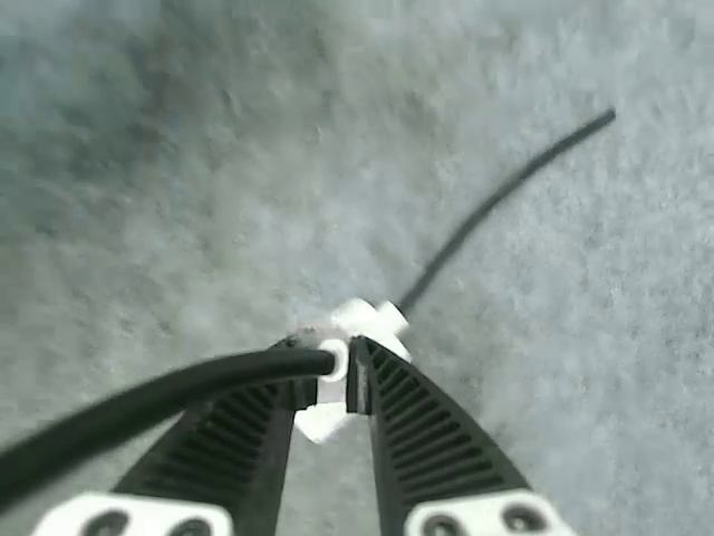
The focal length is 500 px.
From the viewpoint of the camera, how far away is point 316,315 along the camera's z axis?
0.651 ft

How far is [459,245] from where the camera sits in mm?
212

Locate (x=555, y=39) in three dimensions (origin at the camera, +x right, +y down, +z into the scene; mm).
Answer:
(78, -95, 210)

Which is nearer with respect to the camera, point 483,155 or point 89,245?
point 89,245

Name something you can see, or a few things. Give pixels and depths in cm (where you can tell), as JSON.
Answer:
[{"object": "thick black cable", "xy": [146, 405]}, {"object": "small white two-prong plug", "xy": [365, 319], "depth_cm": 19.9}, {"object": "thin black wire", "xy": [502, 190]}]

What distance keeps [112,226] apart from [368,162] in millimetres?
94

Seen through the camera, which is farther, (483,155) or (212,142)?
(483,155)

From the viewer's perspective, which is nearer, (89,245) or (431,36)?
(89,245)

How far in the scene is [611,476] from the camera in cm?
25.6

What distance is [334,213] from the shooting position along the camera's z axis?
0.195 metres

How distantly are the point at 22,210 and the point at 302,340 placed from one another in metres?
0.109

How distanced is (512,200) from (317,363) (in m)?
0.135

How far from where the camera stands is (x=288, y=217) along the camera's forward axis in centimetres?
19.0

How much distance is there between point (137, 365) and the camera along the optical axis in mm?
181

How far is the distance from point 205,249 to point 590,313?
175 mm

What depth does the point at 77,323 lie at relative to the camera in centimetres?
17.4

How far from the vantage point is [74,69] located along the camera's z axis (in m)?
0.162

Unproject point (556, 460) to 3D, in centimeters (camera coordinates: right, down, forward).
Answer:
(9.1, 9.3, 24.4)
